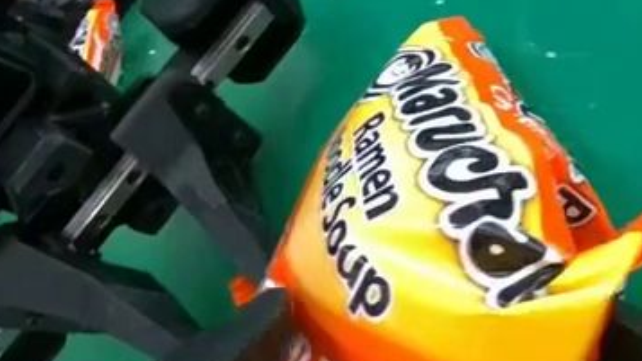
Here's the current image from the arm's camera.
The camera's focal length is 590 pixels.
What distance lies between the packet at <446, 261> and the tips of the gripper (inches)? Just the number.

0.9

